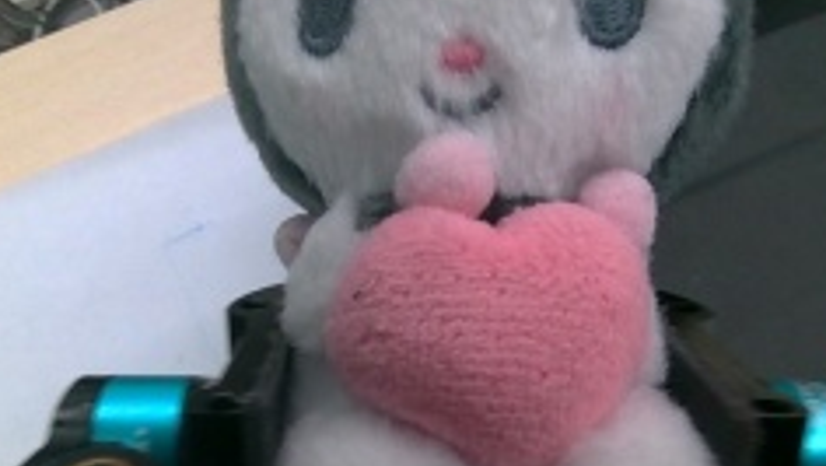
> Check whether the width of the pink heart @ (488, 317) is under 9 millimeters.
No
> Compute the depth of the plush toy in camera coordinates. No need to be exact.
Roughly 60 millimeters.
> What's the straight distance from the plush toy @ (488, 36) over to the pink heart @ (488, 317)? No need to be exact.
They're about 24 millimeters apart.
